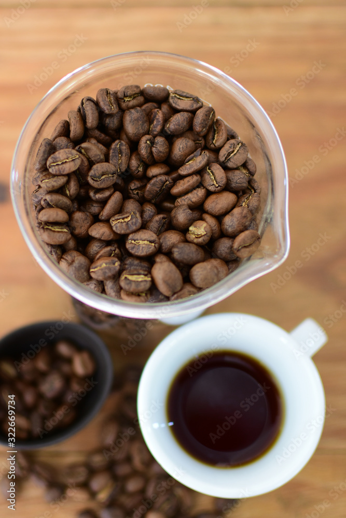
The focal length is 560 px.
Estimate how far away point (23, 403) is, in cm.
25.3
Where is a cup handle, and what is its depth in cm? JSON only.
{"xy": [309, 335], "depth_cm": 20.9}
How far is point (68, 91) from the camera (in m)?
0.213
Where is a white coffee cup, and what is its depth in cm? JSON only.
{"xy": [287, 379], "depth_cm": 22.3}
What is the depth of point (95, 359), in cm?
24.3
